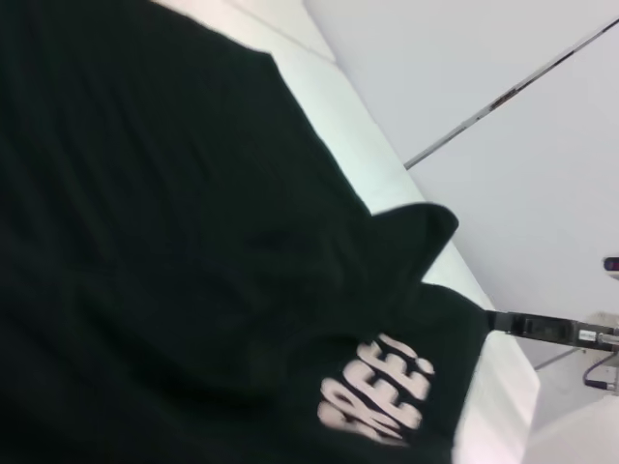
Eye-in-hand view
- Tell me how far into the scene the spot at (583,155) sits, measured from the camera. I need it in centimetres.
= 83.4
- Can you measure the spot at (251,15) to the spot at (147,326) in centimetres?
= 54.4
- Give the depth of the spot at (115,89) relative to the camera. I need it in centimetres.
= 37.5
- Does the spot at (340,33) fall at a range of less than 200 centimetres from the camera? Answer yes or no.
= Yes.
- distance camera the spot at (147,326)
I need it in centimetres.
= 27.1
- Let me check the distance from the spot at (24,70) to the spot at (115,89). I need it in centimetres.
= 6.6
- Seen from the camera, which is farther off, the spot at (251,15) or the spot at (24,70)?
= spot at (251,15)
- Work out how far the spot at (73,315) is from the camera's viewpoint. I need it in centimetres.
= 24.3
